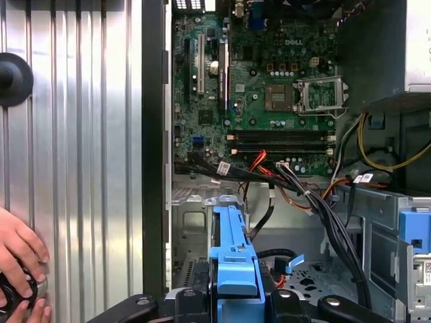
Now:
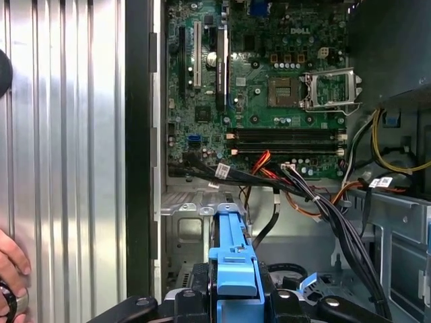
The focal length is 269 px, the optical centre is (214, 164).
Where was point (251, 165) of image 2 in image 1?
[249, 163]
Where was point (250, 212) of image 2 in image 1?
[248, 205]
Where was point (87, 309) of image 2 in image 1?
[100, 295]
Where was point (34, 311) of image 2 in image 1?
[52, 296]
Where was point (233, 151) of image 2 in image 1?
[233, 151]
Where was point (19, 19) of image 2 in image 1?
[39, 32]
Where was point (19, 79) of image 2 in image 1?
[39, 86]
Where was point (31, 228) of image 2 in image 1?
[49, 220]
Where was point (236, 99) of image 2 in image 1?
[235, 104]
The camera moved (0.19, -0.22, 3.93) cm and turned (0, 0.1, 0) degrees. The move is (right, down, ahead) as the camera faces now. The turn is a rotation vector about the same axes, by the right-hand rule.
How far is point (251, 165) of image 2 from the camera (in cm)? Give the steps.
Match in image 1: (249, 163)
Lens distortion: small
With the camera's turn undone = (249, 163) rotated by (0, -0.1, 0) degrees = (249, 163)
Shift in x = 249 - 251 = -2 px, too small to triangulate
Estimated depth ~ 36.5 cm
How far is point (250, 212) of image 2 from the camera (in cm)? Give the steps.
Match in image 1: (248, 205)
Lens distortion: small
With the camera's turn undone = (248, 205) rotated by (0, -0.1, 0) degrees = (248, 205)
Shift in y = 205 - 212 = -7 px, too small to triangulate
Estimated depth ~ 38.6 cm
